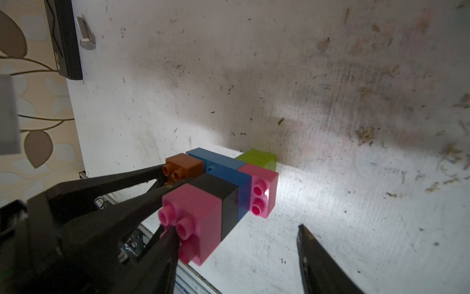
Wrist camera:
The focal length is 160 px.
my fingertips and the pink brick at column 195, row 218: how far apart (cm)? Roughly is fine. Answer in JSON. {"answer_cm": 3}
